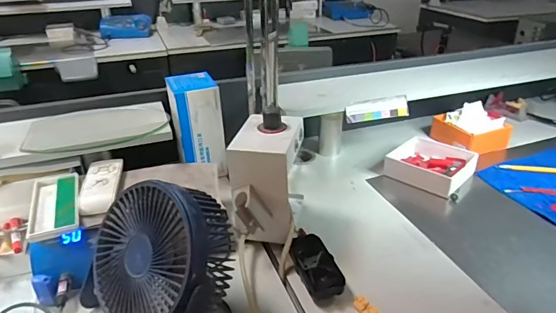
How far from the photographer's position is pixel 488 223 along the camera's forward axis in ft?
2.209

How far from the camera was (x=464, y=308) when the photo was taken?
0.521 meters

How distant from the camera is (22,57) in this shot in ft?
5.646

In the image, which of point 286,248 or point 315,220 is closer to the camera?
point 286,248

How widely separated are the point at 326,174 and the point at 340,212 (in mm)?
161

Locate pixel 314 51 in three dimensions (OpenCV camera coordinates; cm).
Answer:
(15.3, -44.4, 172.2)

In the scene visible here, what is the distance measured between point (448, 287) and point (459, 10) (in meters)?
2.171

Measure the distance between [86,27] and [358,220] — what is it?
1.825m

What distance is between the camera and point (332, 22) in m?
2.137

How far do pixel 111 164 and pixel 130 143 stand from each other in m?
0.047

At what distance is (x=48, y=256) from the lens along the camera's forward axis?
0.544 meters

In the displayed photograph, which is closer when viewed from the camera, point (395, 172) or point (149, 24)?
point (395, 172)

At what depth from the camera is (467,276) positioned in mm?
571

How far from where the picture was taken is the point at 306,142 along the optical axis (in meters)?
0.916

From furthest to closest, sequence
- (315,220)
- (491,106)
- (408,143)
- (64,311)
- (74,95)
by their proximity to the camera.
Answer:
1. (74,95)
2. (491,106)
3. (408,143)
4. (315,220)
5. (64,311)

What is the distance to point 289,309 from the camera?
526 millimetres

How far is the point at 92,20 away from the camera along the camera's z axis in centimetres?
194.5

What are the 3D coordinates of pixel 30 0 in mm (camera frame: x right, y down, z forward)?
(-1083, -684, 1783)

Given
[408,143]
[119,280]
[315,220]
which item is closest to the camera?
[119,280]

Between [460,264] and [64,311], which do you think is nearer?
[64,311]

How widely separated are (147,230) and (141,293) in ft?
0.219

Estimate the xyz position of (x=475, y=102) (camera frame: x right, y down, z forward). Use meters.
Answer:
(0.434, -0.118, 0.895)

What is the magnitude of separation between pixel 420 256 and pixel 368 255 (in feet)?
0.252
